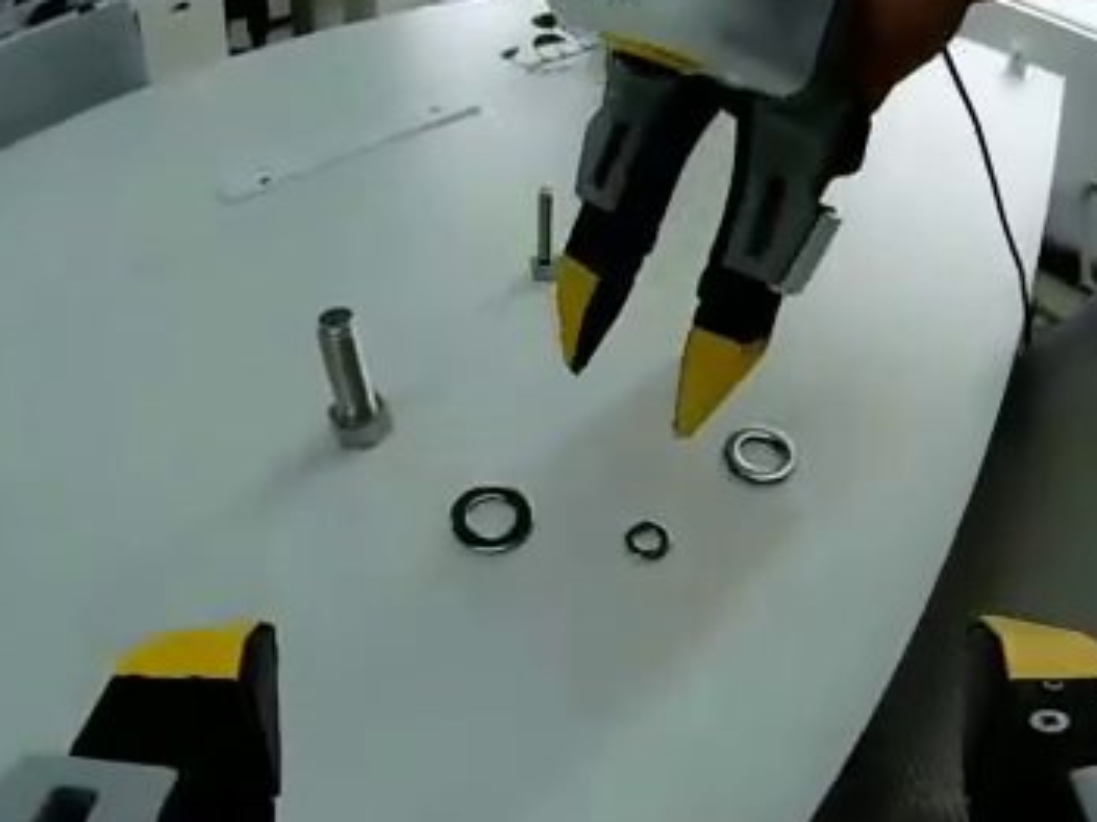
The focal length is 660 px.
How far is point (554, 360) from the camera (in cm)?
35.4
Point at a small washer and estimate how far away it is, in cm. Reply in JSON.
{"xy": [473, 501], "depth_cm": 27.5}
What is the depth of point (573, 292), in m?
0.252
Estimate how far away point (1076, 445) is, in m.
0.292
